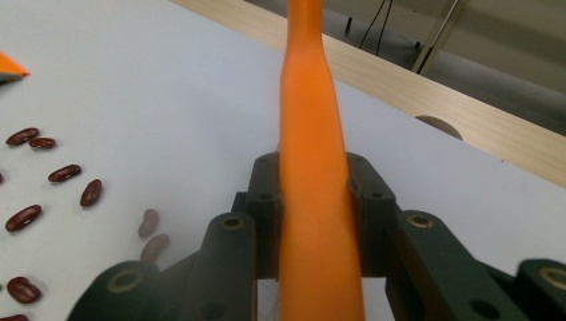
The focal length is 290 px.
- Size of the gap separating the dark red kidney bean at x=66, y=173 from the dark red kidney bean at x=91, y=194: 14 millimetres
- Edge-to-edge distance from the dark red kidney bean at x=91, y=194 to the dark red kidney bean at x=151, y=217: 29 millimetres
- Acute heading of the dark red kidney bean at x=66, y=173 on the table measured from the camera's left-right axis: 43°
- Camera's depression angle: 50°
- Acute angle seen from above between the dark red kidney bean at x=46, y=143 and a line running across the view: 5°
